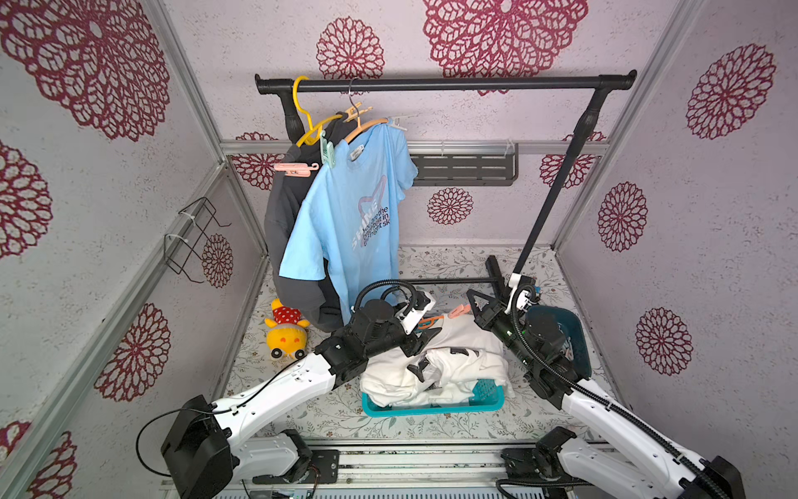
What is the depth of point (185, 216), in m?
0.794
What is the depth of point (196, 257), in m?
0.798
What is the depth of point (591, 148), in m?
0.950
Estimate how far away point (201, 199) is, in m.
0.843
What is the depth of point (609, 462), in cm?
56.1
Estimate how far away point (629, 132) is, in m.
0.897
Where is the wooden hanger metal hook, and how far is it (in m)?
(360, 128), 0.587 m
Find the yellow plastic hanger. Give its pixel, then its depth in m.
(314, 134), 0.621 m
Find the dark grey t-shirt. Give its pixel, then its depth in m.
(315, 306), 0.733 m
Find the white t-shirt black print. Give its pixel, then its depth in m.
(464, 351), 0.797 m
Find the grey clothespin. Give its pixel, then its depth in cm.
(396, 122), 68.8 cm
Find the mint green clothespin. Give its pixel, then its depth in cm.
(327, 147), 49.8 cm
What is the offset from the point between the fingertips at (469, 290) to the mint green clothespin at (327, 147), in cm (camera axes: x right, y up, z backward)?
-28.3, 24.2, 23.6
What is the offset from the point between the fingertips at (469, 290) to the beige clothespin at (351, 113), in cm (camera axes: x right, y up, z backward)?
-27.3, 39.9, 4.2
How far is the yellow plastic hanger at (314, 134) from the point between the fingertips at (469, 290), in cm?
47.8
